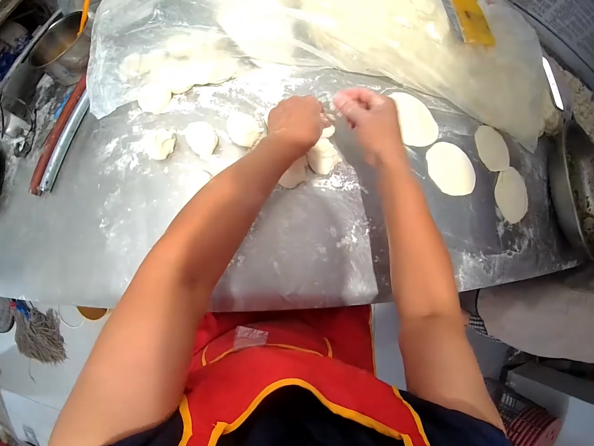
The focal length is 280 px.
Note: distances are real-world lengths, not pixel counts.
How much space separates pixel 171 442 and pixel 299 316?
0.408 metres

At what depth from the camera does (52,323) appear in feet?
3.212

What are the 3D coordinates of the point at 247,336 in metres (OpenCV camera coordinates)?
(-0.070, 0.164, 0.380)

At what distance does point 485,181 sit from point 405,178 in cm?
33.1

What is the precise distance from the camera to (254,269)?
0.419 metres

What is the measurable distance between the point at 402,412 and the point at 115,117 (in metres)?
0.603

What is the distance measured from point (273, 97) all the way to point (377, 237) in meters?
0.298

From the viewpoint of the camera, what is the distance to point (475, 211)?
48.7 centimetres

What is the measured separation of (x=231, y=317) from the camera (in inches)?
19.61

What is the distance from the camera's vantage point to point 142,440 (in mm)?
119

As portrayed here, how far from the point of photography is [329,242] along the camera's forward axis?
1.434 feet

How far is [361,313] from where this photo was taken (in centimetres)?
53.8

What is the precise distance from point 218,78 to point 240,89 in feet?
0.154

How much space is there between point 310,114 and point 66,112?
0.465 m

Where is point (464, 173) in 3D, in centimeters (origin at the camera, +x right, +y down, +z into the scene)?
(34.1, -10.4, 49.5)

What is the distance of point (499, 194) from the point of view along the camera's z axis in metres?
0.501

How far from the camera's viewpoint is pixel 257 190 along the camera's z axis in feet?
0.988

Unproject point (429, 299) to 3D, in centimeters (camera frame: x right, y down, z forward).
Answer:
(16.1, 8.8, 30.4)
